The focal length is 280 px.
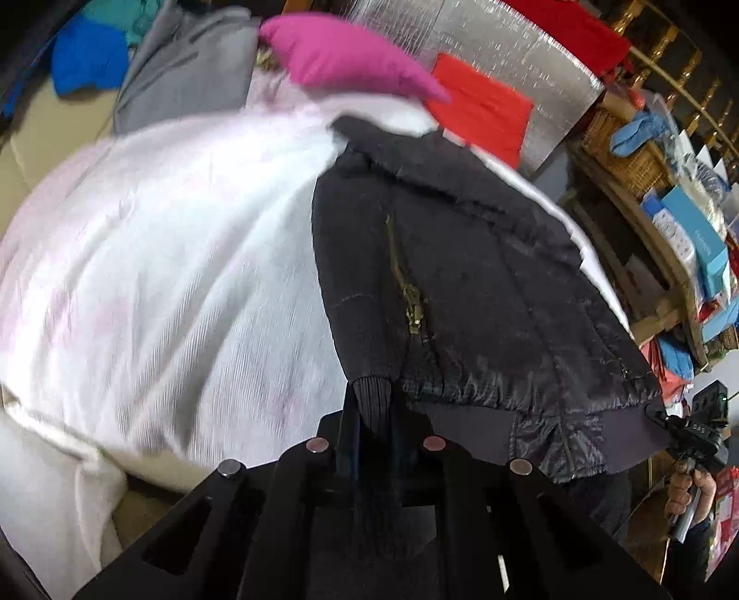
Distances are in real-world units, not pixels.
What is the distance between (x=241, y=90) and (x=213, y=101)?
66 mm

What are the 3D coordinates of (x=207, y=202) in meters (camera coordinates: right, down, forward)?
(-0.176, -0.124, 0.254)

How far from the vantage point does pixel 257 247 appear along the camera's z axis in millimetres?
245

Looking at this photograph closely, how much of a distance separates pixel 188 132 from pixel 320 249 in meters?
0.401

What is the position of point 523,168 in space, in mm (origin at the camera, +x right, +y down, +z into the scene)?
(702, -674, 1018)

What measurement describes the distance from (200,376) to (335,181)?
0.208 meters

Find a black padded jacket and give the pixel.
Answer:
(481, 286)

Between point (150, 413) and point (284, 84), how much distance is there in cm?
67.6

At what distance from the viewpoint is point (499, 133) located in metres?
0.775

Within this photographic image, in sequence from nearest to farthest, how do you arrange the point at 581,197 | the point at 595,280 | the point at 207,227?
1. the point at 207,227
2. the point at 595,280
3. the point at 581,197

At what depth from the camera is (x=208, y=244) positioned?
23.2 cm

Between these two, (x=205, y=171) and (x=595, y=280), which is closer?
(x=205, y=171)

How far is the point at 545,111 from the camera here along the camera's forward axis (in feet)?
2.515

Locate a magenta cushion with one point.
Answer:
(351, 60)

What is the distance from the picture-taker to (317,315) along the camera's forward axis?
0.238 m

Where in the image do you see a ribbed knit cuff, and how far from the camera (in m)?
[372,397], 0.103 m

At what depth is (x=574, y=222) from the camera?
1.081 metres

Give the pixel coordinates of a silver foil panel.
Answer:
(522, 51)

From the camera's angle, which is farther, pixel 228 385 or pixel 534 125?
pixel 534 125

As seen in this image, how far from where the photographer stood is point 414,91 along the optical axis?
1.647 feet

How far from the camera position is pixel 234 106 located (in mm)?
392

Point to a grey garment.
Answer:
(185, 69)

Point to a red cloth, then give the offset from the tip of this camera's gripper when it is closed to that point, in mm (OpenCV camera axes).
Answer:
(485, 111), offset (412, -760, 614)
